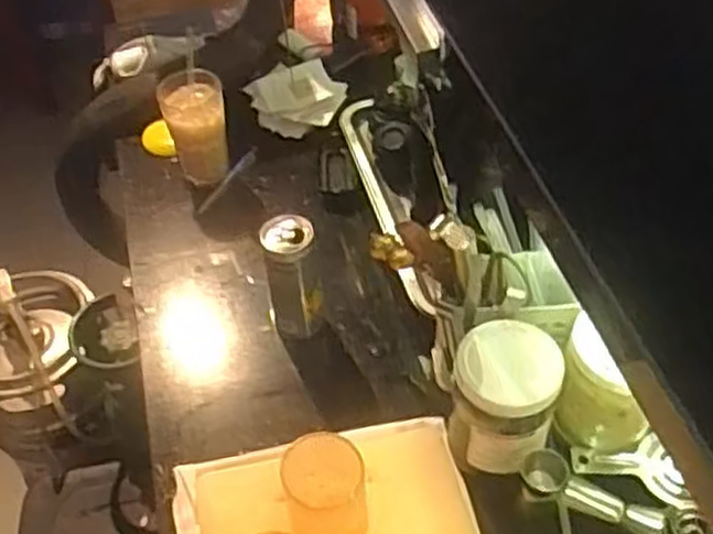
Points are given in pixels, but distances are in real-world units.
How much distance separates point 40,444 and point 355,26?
78.5 cm

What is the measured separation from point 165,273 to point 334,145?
0.293 metres

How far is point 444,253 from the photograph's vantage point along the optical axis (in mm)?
743

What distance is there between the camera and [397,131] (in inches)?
38.19

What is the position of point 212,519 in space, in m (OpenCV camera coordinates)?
(-0.138, 0.240, 0.767)

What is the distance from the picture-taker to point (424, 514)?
77.1cm

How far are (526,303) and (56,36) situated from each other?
208.1cm

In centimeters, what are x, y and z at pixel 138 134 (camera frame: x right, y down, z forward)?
(-30.4, -18.3, 111.5)

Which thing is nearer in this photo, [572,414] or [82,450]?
[572,414]

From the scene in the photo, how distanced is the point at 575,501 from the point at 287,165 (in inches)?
21.92

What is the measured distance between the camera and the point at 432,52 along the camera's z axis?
721 millimetres

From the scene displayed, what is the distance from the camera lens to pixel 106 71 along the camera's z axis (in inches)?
46.45

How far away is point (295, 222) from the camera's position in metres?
0.816

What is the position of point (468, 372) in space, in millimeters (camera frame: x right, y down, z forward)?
(92, 88, 690)

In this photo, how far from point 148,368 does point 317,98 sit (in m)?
0.437

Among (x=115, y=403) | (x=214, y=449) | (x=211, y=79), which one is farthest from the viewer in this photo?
(x=115, y=403)

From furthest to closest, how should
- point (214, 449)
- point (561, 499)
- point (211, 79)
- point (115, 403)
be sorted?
1. point (115, 403)
2. point (211, 79)
3. point (214, 449)
4. point (561, 499)

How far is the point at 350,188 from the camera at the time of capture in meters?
1.015

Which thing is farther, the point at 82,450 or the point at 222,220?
the point at 82,450

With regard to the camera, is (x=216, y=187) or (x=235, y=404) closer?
(x=235, y=404)

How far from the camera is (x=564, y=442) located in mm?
786

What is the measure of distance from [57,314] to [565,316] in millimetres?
837

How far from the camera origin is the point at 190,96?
985 millimetres
